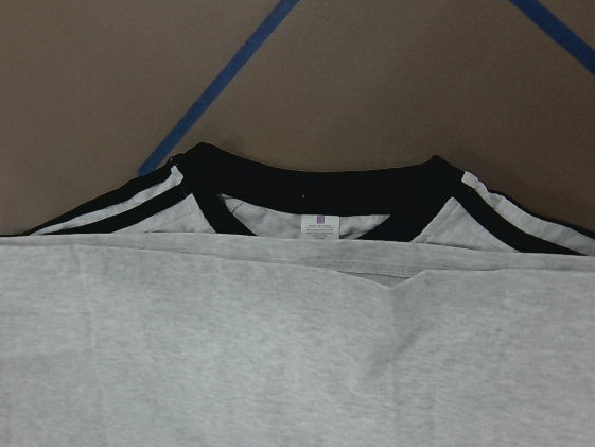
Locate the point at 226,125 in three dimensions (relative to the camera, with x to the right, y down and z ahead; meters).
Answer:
(-0.050, -0.068, 0.339)

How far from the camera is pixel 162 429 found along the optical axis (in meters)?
0.363

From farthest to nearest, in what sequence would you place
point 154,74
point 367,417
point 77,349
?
point 77,349 > point 154,74 > point 367,417

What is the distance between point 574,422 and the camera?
289 mm

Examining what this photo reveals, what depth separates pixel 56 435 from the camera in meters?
0.389

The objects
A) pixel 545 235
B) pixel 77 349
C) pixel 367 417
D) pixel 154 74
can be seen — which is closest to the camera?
pixel 545 235

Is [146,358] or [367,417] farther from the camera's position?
[146,358]

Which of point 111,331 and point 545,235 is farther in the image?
point 111,331

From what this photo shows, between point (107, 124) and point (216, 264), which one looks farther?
point (107, 124)

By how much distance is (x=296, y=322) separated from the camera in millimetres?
317

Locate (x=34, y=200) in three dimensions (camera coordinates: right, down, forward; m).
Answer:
(-0.211, -0.019, 0.390)

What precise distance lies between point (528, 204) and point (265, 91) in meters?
0.180

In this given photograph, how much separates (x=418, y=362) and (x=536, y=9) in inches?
8.67

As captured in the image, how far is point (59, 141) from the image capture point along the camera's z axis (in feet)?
1.242

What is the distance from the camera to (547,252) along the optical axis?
0.286 meters

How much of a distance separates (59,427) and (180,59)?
29.9cm

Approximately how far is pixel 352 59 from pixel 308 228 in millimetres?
113

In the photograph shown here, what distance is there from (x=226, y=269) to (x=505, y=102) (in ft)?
0.665

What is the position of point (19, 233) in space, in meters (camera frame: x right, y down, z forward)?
(-0.225, 0.008, 0.393)

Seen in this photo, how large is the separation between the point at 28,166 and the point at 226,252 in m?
0.189

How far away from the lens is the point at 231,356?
1.097 ft

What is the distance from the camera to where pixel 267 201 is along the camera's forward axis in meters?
0.331

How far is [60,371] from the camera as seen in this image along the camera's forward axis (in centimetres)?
38.0
